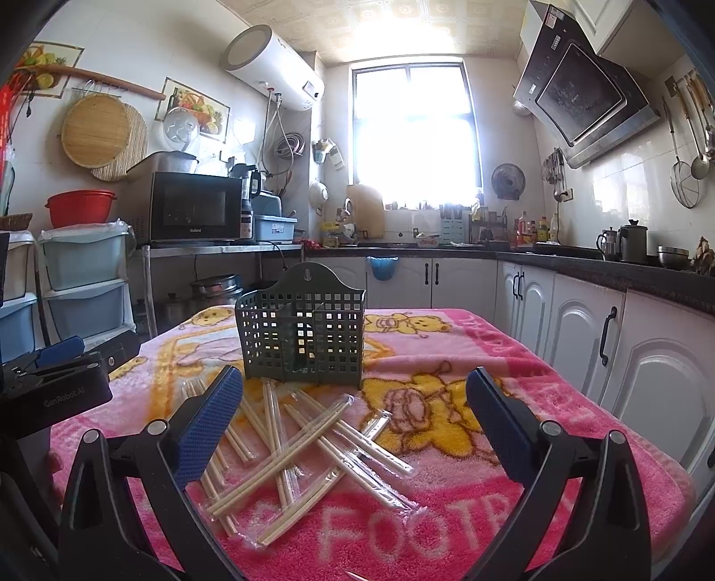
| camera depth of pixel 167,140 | 1.01 m |
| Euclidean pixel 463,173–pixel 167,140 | 2.16 m |
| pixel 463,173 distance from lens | 2.03 m |
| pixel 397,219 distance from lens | 2.19 m |
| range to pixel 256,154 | 1.76 m |
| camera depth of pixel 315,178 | 2.13 m |
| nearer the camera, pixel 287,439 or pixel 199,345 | Pixel 287,439 |
